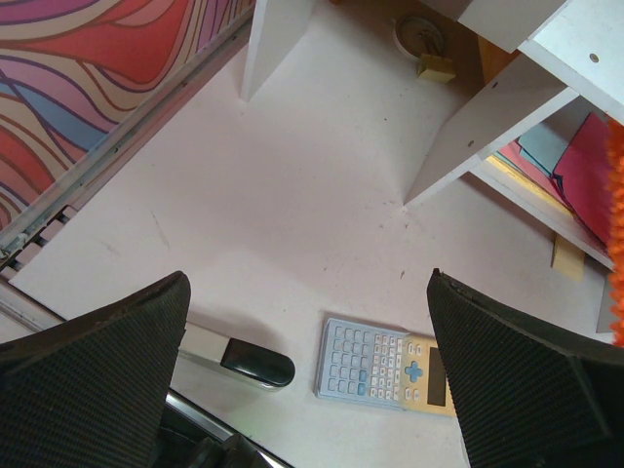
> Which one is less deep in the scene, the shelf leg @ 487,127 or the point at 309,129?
The shelf leg @ 487,127
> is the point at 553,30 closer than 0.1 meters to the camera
No
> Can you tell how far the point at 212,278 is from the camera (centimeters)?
~39.7 centimeters
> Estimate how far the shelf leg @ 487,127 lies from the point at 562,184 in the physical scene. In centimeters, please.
~10.2 centimeters
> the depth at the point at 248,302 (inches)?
~15.7 inches
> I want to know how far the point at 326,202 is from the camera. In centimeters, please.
~46.2 centimeters
